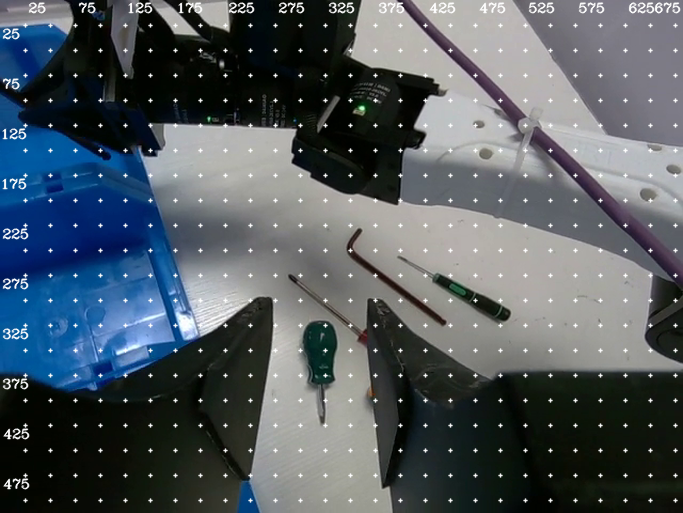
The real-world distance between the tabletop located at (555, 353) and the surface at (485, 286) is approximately 11.6 cm.
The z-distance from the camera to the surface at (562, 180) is 23.4 cm.
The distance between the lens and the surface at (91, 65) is 22.5 cm.
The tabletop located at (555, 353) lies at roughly 50.5 cm from the camera.
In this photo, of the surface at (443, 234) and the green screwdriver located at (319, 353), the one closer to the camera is the green screwdriver located at (319, 353).
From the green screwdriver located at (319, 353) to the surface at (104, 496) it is 36.1 cm.
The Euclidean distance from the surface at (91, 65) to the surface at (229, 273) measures 24.4 cm.
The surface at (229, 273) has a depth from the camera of 43.6 cm.
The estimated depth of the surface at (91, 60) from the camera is 22.4 cm.
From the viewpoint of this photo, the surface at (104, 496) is 4.8 cm away.
